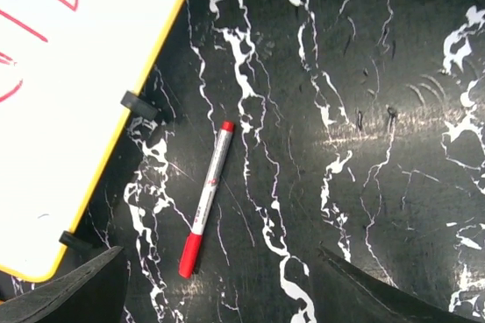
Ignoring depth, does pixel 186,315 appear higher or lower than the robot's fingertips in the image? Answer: Lower
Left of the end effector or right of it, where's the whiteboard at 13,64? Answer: Left
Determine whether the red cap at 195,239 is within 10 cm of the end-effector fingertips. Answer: Nope
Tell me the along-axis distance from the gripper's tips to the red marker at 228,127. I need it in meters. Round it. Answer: Around 0.17 m
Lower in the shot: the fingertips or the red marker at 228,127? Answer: The fingertips
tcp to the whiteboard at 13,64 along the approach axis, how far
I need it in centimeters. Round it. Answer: Around 21 cm
